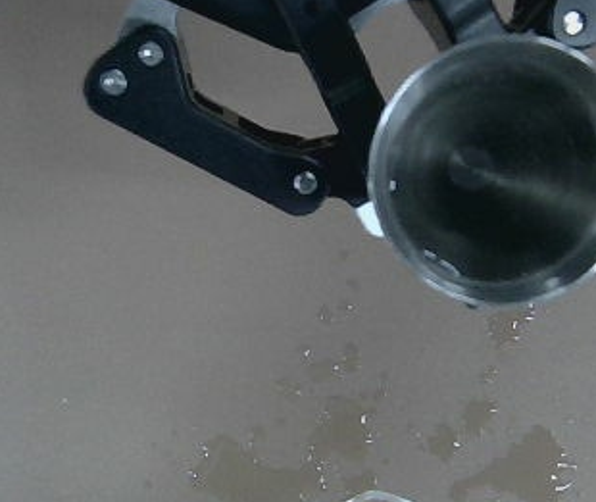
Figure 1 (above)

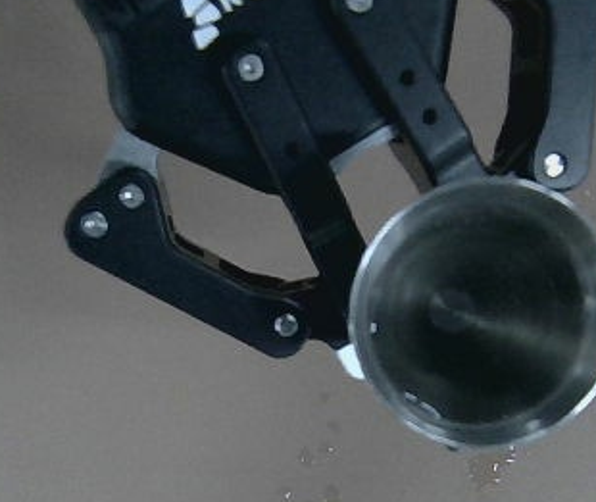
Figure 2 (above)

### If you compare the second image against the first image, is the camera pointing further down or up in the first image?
Down

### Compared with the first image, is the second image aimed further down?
No

